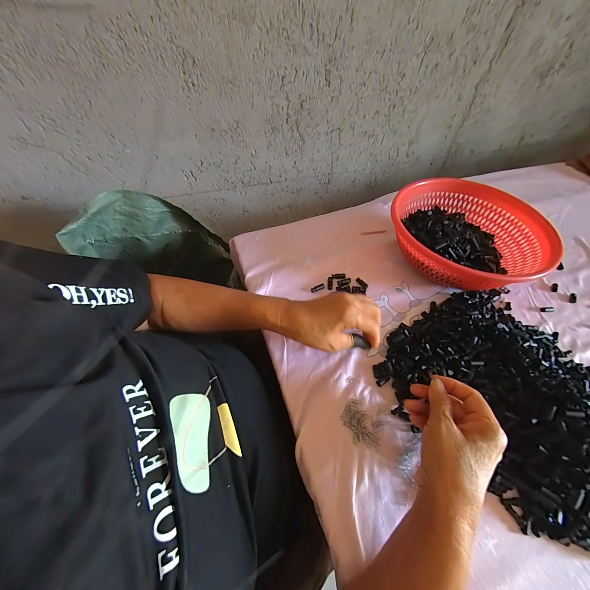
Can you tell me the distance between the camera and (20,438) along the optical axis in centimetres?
13.9

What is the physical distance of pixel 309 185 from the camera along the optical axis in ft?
2.589

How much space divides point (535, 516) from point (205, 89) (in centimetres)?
83.6

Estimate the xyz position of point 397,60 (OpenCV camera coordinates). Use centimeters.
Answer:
(24.1, -54.9, 59.7)

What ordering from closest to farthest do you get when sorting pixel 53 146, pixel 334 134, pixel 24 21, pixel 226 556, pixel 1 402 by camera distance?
pixel 1 402
pixel 226 556
pixel 24 21
pixel 53 146
pixel 334 134

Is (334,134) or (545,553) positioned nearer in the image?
(545,553)

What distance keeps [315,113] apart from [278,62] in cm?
13.4

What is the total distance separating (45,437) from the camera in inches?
5.76

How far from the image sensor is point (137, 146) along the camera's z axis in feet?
1.901

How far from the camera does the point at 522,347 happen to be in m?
0.345

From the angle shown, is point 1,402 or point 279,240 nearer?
point 1,402

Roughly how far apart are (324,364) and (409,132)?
75.6 cm

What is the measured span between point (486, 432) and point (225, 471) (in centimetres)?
24.7

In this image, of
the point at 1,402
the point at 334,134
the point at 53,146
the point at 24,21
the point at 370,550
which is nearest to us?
the point at 1,402

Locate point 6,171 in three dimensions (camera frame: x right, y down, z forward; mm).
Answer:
(-608, -262, 537)

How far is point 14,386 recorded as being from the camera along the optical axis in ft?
0.498

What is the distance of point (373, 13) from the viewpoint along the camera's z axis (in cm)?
52.2

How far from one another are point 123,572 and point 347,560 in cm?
20.9

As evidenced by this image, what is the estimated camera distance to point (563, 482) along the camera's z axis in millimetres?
269

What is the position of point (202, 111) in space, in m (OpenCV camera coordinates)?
(-0.204, -0.404, 0.560)

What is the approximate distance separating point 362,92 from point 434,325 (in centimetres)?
60.0

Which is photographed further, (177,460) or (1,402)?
(177,460)

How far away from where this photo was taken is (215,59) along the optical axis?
19.81 inches
